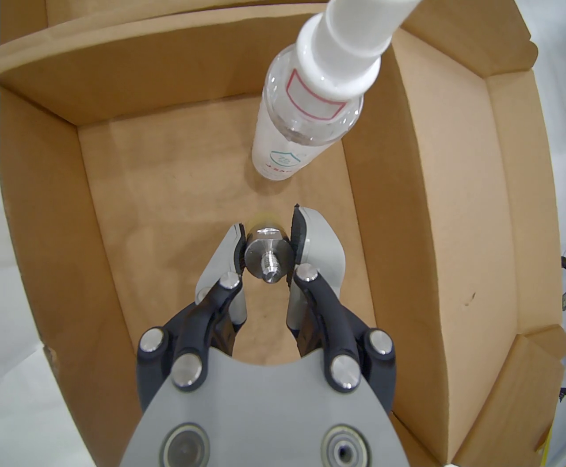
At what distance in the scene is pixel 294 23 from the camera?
11.1cm

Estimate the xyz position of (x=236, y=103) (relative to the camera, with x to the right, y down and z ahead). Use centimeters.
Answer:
(-3.2, -9.6, 16.7)

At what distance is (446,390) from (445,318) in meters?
0.054

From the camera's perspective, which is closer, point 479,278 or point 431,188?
point 431,188

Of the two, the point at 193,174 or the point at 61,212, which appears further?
the point at 193,174

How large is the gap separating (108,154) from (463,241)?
10.63 inches

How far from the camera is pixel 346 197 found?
0.607 ft

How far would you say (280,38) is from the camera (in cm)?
12.0

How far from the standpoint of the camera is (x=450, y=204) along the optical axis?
13.7cm

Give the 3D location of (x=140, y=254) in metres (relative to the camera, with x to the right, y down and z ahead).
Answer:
(-0.104, 0.023, 0.160)

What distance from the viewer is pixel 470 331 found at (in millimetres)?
149

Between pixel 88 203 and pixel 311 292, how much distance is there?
169mm

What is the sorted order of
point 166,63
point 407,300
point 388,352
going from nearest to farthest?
1. point 388,352
2. point 166,63
3. point 407,300

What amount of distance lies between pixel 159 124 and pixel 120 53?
0.189 ft

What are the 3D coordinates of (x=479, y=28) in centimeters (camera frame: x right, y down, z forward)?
(15.3, -14.6, 13.5)

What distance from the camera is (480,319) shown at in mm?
161

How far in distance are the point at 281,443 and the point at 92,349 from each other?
0.465 ft

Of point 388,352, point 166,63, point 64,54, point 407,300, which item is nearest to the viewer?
point 388,352

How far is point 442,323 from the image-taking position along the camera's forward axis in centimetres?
12.9

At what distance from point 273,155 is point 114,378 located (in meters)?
0.179

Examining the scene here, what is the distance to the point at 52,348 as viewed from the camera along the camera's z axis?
0.316 feet

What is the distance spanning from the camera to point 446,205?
13.4cm
